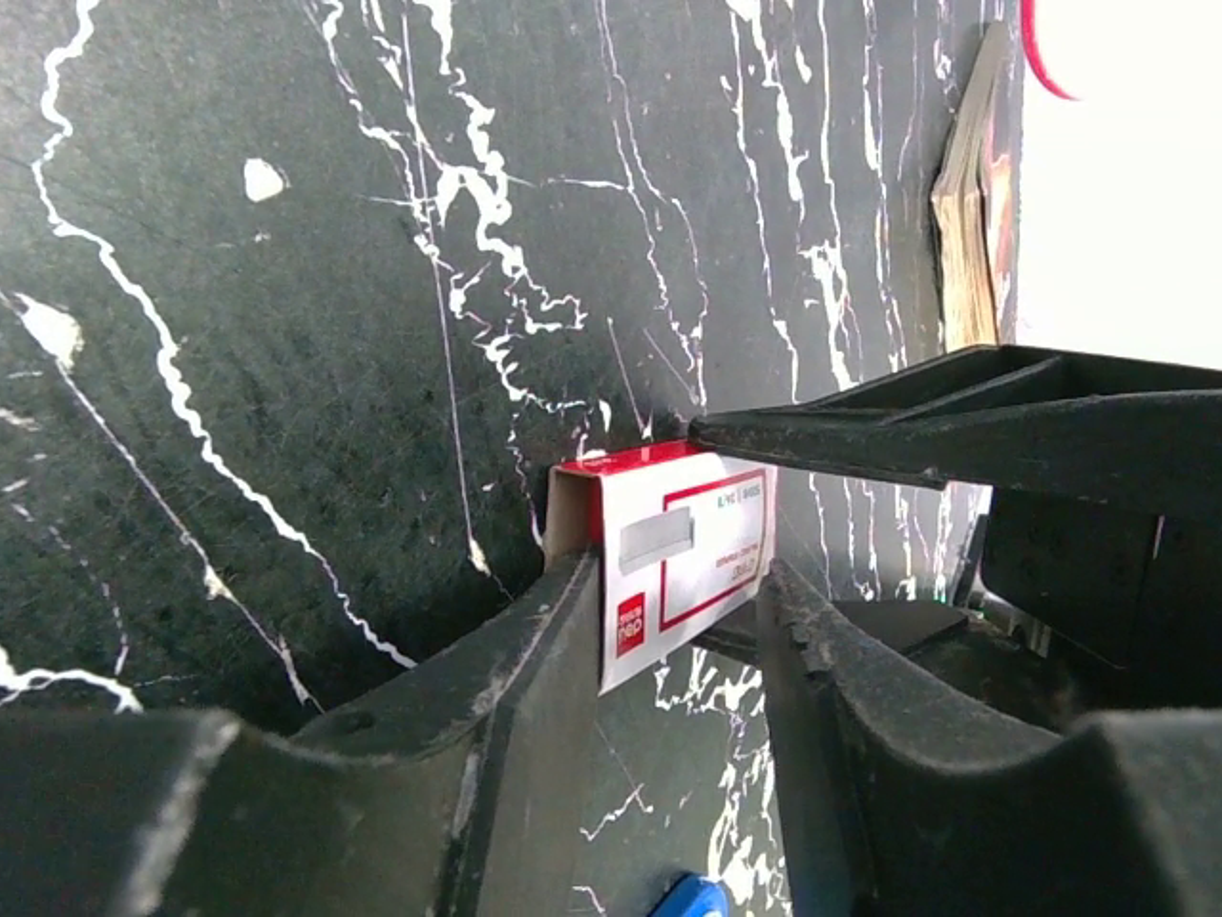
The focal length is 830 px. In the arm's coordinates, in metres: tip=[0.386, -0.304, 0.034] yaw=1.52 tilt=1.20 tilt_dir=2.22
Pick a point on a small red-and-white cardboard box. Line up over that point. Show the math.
Small red-and-white cardboard box: pixel (671, 505)
Spot straight below the gripper: (646, 559)
Gap right in the picture ~ 0.009 m
Gap up in the picture ~ 0.008 m
Picture right, in the arm's axes = (cos(yaw), sin(yaw)) = (cos(1.52), sin(1.52)) = (0.051, 0.999)
Picture up, in the arm's axes = (-sin(yaw), cos(yaw)) = (-0.999, 0.051)
Move = gap right * picture right + gap up * picture up = 0.009 * (0.051, 0.999) + 0.008 * (-0.999, 0.051) = (-0.008, 0.009) m
Goal = tip + move = (0.386, -0.304) + (-0.008, 0.009) = (0.378, -0.295) m
Distance to move = sqrt((-0.008)**2 + 0.009**2) = 0.012 m
Lined up to begin with (within 0.02 m)? 0.012 < 0.02, so yes
